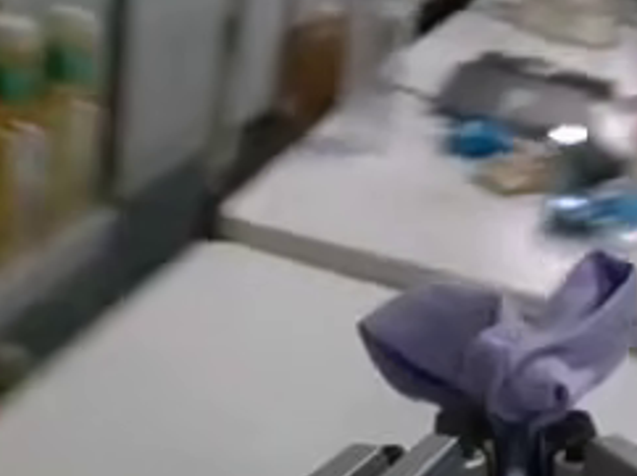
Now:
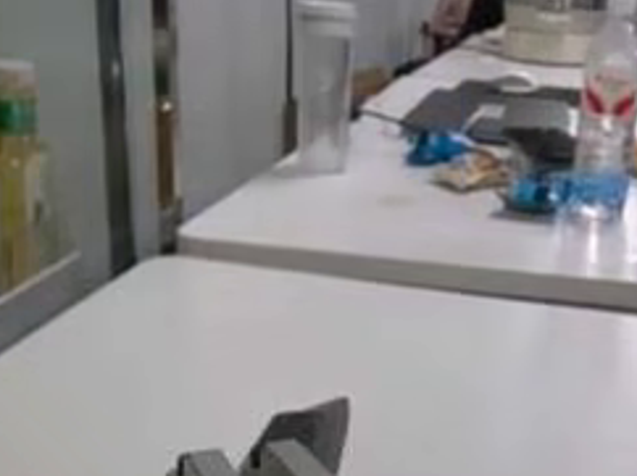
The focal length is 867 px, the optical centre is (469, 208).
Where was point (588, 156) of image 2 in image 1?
[635, 177]
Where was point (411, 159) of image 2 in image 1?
[449, 146]
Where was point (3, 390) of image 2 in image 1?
[83, 394]
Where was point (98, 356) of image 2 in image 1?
[173, 361]
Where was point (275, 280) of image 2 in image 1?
[335, 283]
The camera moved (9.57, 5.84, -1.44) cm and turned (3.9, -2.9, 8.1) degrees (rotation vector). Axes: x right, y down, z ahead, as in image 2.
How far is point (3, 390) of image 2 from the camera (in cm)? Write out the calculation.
Match in image 1: (83, 394)
Lens distortion: small
With the camera's turn undone = (83, 394) rotated by (-3.9, 2.9, -8.1) degrees = (161, 502)
Disparity in x = 161 - 3 = 158 px
Pixels from centre = 161 - 469 = -308 px
Depth = (focal length * move right - pixels from centre * move ahead) / disparity = (867 * 9.57 - (-308) * (-1.44)) / 158 = (8297.19 - 443.52) / 158 = 7853.67 / 158 = 49.7 cm
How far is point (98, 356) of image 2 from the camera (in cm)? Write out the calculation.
Match in image 1: (173, 361)
Lens distortion: small
With the camera's turn undone = (173, 361) rotated by (-3.9, 2.9, -8.1) degrees = (245, 457)
Disparity in x = 245 - 98 = 147 px
Pixels from centre = 245 - 469 = -224 px
Depth = (focal length * move right - pixels from centre * move ahead) / disparity = (867 * 9.57 - (-224) * (-1.44)) / 147 = (8297.19 - 322.56) / 147 = 7974.63 / 147 = 54.2 cm
